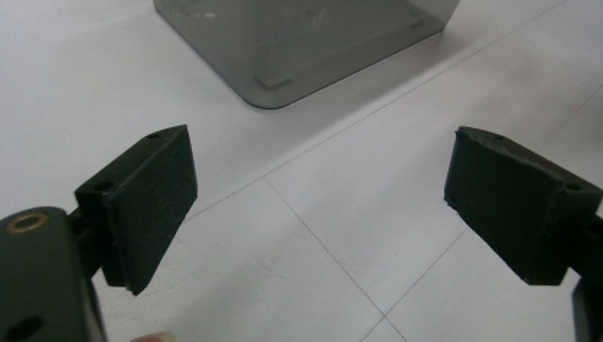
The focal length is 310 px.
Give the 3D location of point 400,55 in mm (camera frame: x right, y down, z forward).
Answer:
(83, -97, 263)

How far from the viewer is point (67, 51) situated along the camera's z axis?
8.42 inches

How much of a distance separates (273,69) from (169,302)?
0.13 metres

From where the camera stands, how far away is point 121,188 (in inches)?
2.51

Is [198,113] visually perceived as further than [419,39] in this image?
No

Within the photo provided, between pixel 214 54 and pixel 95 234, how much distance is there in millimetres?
167

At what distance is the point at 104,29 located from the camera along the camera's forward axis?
0.23 metres

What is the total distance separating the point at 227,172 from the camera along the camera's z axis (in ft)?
0.57

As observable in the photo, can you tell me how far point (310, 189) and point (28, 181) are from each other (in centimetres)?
14.4

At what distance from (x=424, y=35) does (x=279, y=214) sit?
21.9cm

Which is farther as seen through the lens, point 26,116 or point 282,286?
point 26,116

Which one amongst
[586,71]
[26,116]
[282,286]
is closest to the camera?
[282,286]

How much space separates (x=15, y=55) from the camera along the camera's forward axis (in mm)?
205

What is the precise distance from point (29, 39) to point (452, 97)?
0.31 m

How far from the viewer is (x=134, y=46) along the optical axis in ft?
0.74

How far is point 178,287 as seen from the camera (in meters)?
0.14

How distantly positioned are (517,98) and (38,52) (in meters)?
0.35

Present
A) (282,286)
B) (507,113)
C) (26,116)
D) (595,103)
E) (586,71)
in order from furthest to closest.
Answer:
(586,71) > (595,103) > (507,113) > (26,116) > (282,286)

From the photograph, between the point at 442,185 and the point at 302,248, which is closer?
the point at 302,248

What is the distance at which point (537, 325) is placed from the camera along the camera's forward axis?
0.15m

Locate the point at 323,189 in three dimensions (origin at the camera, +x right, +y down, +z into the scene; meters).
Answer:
(0.012, 0.011, 0.175)

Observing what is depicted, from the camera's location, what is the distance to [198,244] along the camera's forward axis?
0.482 feet

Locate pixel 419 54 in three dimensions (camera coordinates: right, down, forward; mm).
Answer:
(101, -101, 268)
